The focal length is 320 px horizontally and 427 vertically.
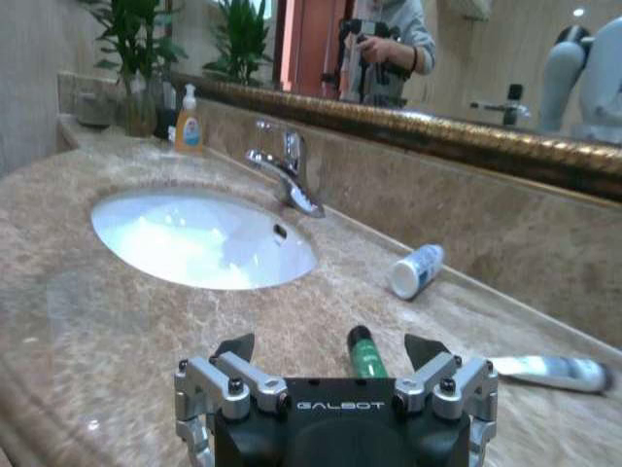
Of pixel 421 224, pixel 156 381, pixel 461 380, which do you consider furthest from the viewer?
pixel 421 224

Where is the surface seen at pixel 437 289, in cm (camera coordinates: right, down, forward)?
(17.6, 5.2, 44.9)

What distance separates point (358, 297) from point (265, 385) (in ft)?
0.913

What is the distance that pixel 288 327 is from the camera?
321 mm

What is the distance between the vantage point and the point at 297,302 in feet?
1.179

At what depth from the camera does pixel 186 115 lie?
999 millimetres

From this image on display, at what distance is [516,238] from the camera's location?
45.4 centimetres

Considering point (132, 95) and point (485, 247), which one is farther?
point (132, 95)

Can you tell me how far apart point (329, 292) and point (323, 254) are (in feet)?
0.337

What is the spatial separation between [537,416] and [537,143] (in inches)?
11.08

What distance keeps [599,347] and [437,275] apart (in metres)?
0.198

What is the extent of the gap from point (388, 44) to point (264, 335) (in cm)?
141.9

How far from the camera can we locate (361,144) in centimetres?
64.4

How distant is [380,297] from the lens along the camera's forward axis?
1.318 feet

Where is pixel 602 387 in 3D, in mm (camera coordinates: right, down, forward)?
(275, 105, 301)

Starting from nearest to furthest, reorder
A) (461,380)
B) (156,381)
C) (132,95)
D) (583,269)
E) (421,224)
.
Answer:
1. (461,380)
2. (156,381)
3. (583,269)
4. (421,224)
5. (132,95)

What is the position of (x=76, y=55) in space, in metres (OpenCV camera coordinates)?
(-0.976, -0.568, 1.293)

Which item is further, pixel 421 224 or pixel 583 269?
pixel 421 224

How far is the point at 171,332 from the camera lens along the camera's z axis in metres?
0.290

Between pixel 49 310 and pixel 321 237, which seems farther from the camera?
pixel 321 237

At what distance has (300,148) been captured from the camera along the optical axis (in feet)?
2.060

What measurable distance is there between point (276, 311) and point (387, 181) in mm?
349

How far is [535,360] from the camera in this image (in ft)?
1.005
